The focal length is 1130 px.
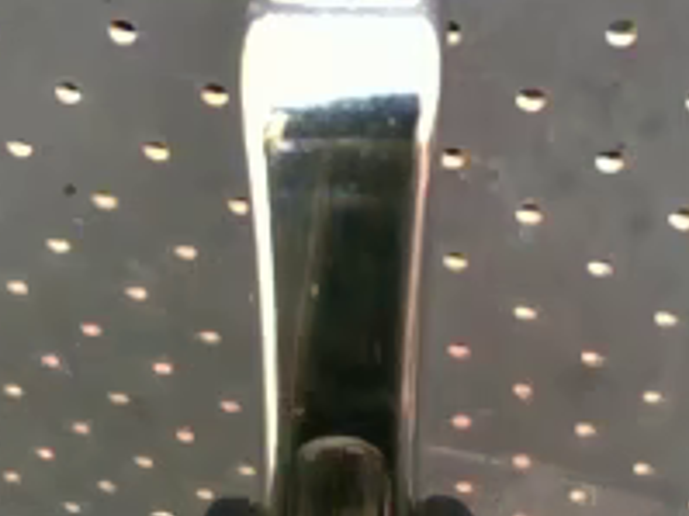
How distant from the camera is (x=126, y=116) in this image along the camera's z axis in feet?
0.630

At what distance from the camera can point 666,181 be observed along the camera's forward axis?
0.613 feet

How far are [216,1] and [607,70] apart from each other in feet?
0.200

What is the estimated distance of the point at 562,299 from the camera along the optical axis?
0.697 feet

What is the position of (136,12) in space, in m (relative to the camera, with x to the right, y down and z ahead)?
(-0.033, -0.039, 0.174)

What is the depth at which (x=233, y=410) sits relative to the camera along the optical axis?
257 mm

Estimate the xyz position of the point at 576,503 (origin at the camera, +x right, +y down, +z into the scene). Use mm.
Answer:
(53, 56, 265)

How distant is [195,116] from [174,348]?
69 mm

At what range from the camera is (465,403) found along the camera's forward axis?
0.241 meters

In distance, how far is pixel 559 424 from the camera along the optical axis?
9.58 inches

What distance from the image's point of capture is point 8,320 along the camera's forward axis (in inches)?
9.55

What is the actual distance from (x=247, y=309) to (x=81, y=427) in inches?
2.75

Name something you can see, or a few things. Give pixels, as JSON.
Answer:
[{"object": "ring wrench", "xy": [334, 53]}]

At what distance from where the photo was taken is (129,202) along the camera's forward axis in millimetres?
208

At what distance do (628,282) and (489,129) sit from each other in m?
0.044
